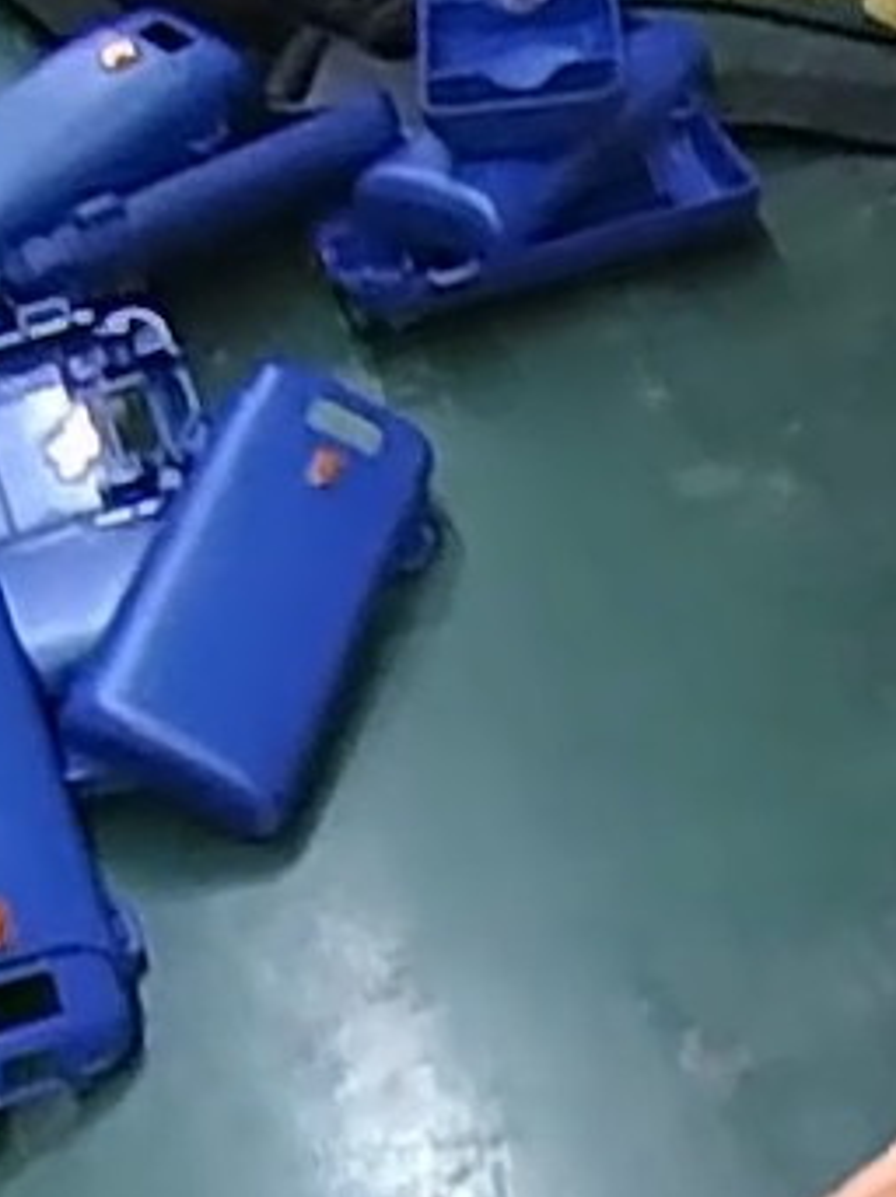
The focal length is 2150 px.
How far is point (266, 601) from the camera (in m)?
0.389
